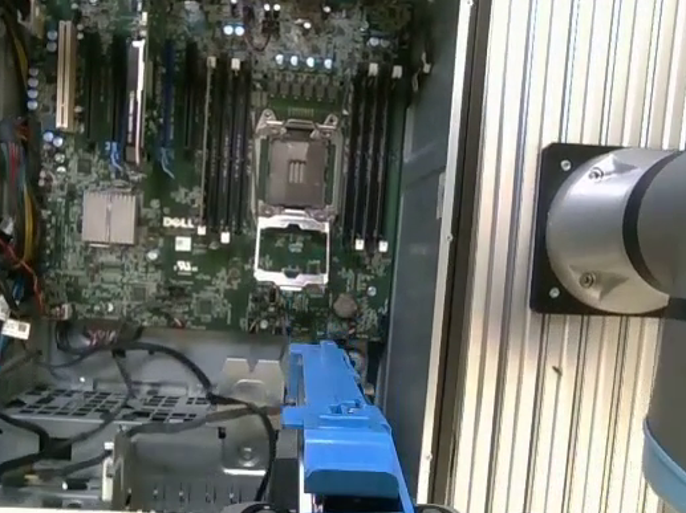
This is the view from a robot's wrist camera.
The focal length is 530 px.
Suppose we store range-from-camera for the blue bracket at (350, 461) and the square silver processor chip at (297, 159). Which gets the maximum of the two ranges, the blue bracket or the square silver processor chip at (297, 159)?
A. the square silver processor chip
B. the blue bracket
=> A.
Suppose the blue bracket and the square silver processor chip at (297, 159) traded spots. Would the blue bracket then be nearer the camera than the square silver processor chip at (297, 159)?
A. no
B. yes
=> A.
